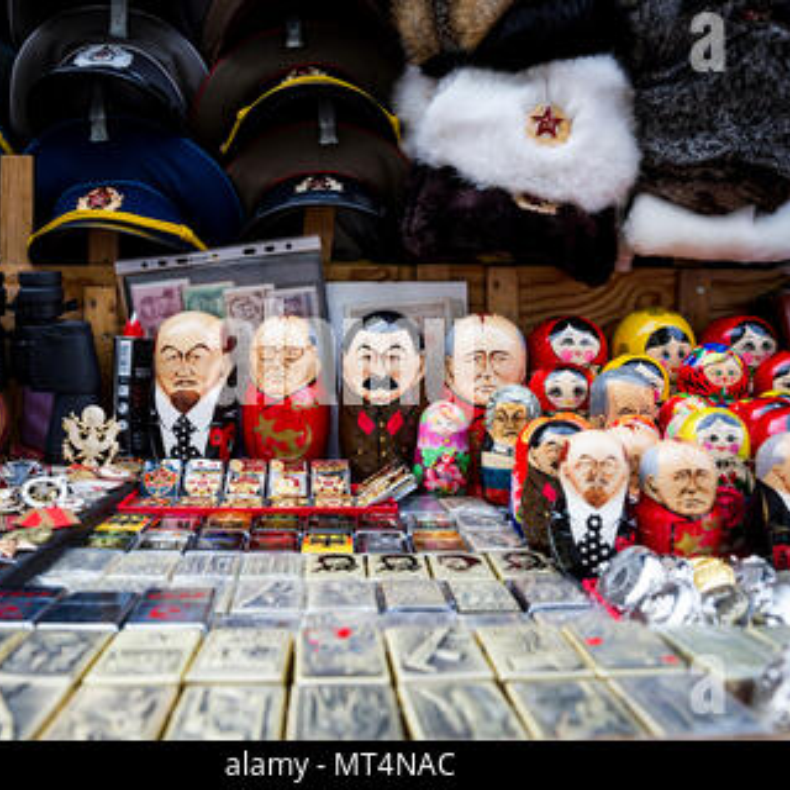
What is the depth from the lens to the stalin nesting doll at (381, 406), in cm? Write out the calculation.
Opposite edges: (381, 309), (381, 470)
Physical span parallel to the image plane ~ 18.2 cm
Span in the image = 470 - 309 = 161 px
Focal length ~ 640 px
Distance from the camera = focal length * physical span / span in the image = 640 * 18.2 / 161 = 72.3 cm
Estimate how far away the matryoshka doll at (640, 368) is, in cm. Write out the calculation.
Opposite edges: (611, 359), (670, 396)
Physical span parallel to the image plane ~ 7.3 cm
Span in the image = sqrt((670 - 611)**2 + (396 - 359)**2) = 70 px
Distance from the camera = focal length * physical span / span in the image = 640 * 7.3 / 70 = 66.7 cm
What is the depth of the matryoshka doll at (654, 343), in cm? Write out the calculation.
Opposite edges: (618, 322), (690, 353)
Physical span parallel to the image plane ~ 9.3 cm
Span in the image = sqrt((690 - 618)**2 + (353 - 322)**2) = 78 px
Distance from the camera = focal length * physical span / span in the image = 640 * 9.3 / 78 = 76.3 cm
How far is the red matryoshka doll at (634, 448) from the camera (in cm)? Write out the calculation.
Opposite edges: (613, 421), (638, 498)
Physical span parallel to the image plane ~ 7.0 cm
Span in the image = sqrt((638 - 613)**2 + (498 - 421)**2) = 81 px
Distance from the camera = focal length * physical span / span in the image = 640 * 7.0 / 81 = 55.3 cm
